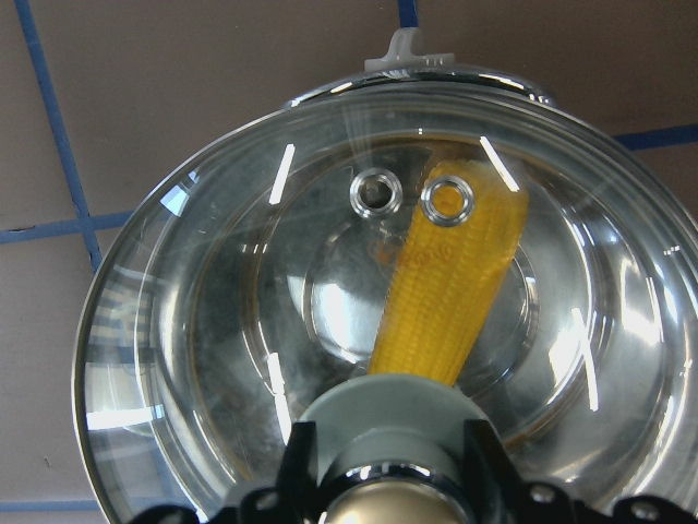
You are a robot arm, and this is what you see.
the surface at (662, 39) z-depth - 274 mm.
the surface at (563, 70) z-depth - 285 mm.
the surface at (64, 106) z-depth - 334 mm.
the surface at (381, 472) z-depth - 138 mm.
